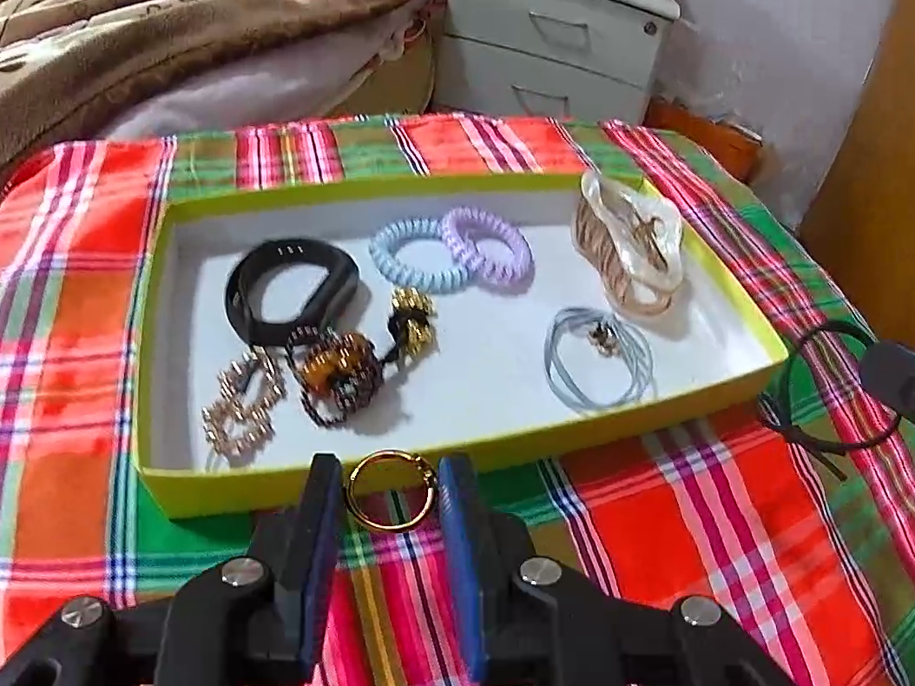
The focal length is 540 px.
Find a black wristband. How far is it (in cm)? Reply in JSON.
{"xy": [267, 257], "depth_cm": 25.0}
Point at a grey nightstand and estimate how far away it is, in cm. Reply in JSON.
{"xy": [537, 37], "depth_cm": 77.9}
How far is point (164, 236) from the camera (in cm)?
23.0
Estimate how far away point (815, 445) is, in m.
0.205
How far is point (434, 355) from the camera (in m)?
0.226
